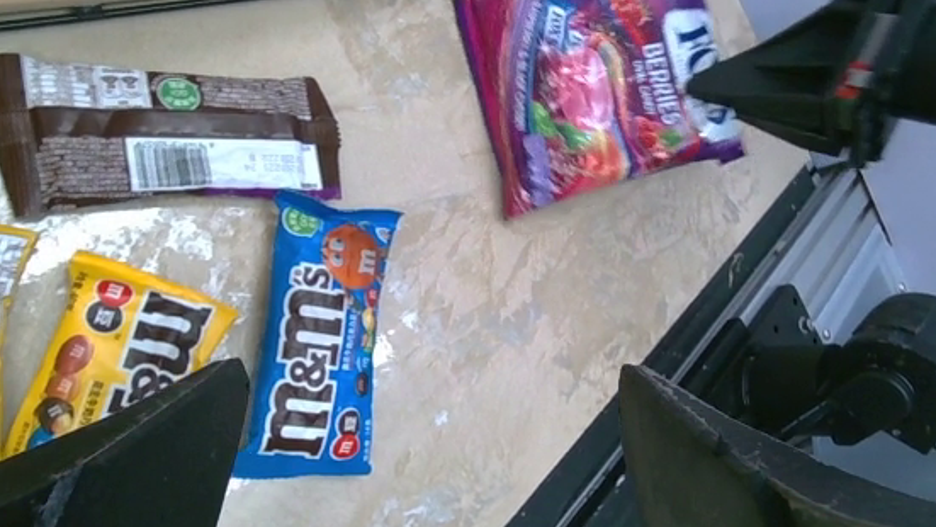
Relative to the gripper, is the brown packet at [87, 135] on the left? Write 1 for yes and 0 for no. 1
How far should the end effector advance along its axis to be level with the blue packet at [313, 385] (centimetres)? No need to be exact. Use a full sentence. Measured along the approach axis, the fingertips are short of the blue packet at [313, 385] by 7 cm.
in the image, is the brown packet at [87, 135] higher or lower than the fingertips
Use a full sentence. The brown packet at [87, 135] is higher in the image.
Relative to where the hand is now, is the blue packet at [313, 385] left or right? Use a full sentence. Aligning the TCP with the blue packet at [313, 385] requires a shift to the left.
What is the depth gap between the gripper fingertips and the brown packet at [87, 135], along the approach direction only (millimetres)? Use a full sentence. Moving straight along its axis, the tool tip reaches the level of the brown packet at [87, 135] after 128 mm.
